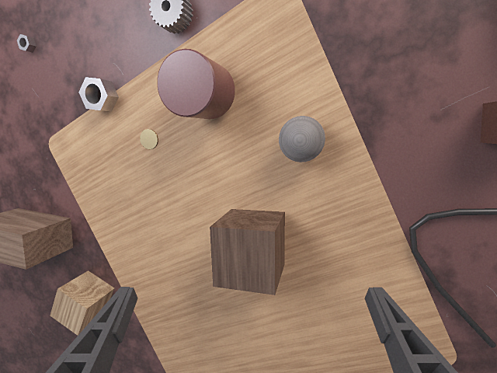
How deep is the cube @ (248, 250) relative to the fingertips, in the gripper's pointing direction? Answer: 9cm.
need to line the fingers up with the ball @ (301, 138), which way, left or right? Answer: Right.
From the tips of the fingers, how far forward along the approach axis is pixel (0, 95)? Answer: 28cm.
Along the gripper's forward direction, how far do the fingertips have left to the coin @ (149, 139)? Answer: 21cm.
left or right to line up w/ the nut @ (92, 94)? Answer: Left.
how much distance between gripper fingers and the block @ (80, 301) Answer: 30cm.
